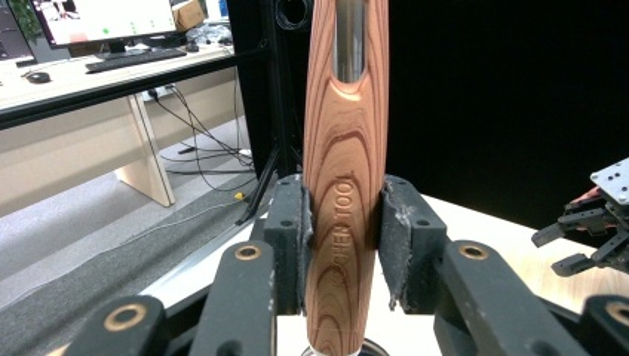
Query: Identify whichever of the point at (230, 61) and the wooden handle at (341, 184) lies farther from the camera.
Result: the point at (230, 61)
Query: camera to the point at (36, 111) distance pls
Result: 723 millimeters
Query: Tell me how far into the scene the point at (126, 183) sits, measured from the camera.
Result: 1653 millimeters
Query: Give the range difference of the point at (18, 272) relative to the point at (390, 255).
Result: 1064 millimeters
Query: Measure the straight-line distance from the wooden handle at (341, 184) to the point at (18, 272).
Result: 1547 millimeters
